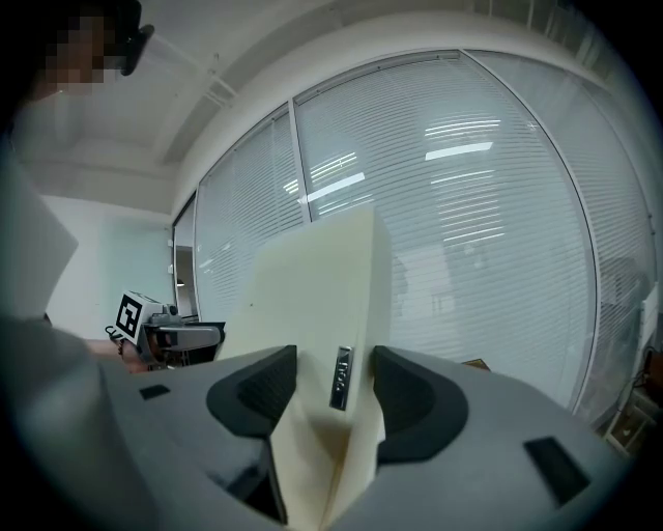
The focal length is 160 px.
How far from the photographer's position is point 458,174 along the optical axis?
373mm

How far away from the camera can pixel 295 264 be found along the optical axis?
0.138 meters

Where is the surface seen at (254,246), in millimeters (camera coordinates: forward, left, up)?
(716, 381, 95)

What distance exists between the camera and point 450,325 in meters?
0.378

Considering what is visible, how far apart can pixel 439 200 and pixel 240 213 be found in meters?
0.926

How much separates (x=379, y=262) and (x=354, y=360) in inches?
2.92

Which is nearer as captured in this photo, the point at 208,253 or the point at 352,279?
the point at 352,279

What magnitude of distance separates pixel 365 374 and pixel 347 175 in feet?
1.969

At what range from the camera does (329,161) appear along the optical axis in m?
0.565

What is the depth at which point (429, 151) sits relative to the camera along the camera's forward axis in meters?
0.410

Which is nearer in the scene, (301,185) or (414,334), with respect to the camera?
(414,334)

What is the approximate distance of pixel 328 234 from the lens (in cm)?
13.7

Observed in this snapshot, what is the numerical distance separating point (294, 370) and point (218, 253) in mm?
1047

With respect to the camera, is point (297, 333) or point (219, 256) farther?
point (219, 256)

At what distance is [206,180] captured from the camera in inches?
41.10

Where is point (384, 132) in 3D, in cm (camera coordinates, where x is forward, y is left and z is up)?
(47.4, -20.1, 51.0)

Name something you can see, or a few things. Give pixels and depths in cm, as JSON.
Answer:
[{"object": "folder", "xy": [321, 279], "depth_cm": 12.2}]

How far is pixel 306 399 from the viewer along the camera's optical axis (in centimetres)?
9.4
